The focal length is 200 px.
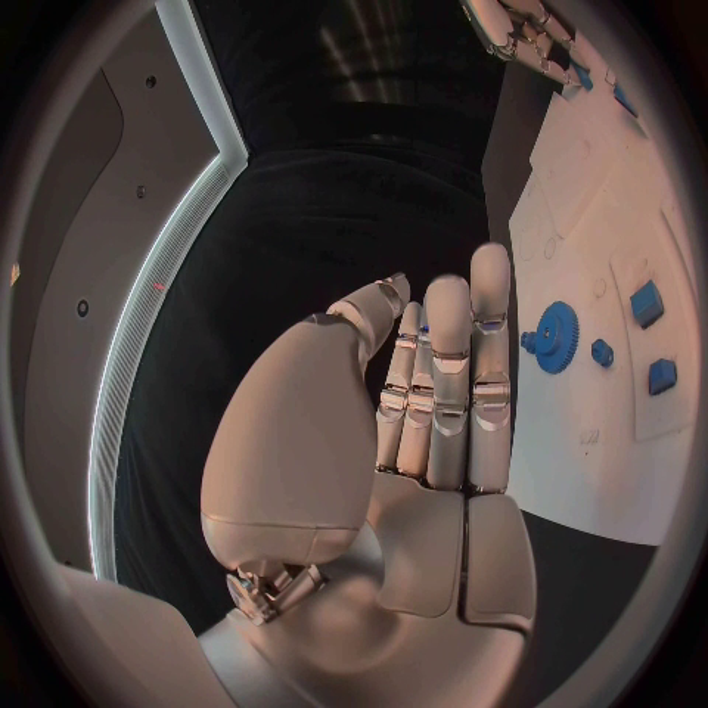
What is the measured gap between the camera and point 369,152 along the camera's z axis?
0.828m

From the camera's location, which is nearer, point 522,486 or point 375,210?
point 522,486

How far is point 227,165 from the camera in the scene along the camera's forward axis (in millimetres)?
981

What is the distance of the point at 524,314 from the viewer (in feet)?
0.784

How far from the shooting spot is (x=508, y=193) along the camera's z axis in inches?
12.35

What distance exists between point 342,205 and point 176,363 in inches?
38.30

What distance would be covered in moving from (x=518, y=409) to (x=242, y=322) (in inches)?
33.71

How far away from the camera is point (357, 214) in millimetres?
742

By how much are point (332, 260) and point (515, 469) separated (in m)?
0.717

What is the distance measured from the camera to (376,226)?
71.1cm

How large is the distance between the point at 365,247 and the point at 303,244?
260mm

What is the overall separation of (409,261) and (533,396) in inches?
21.77

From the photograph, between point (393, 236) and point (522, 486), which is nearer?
point (522, 486)

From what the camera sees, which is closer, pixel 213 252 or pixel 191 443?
pixel 191 443

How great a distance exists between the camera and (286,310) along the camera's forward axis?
27.36 inches

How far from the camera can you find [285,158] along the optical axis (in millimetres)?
975

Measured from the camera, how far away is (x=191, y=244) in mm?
966

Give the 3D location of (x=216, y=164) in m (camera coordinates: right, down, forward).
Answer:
(-0.949, -1.030, 0.915)

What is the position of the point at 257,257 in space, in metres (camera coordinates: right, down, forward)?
(-0.444, -0.350, 0.791)

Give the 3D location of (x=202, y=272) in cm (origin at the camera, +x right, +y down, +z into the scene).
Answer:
(-82.9, -35.9, 85.6)

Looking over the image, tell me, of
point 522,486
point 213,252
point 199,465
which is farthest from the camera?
point 213,252

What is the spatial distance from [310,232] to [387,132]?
23.88 inches

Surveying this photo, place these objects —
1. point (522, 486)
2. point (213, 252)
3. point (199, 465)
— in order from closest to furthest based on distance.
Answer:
point (522, 486), point (199, 465), point (213, 252)
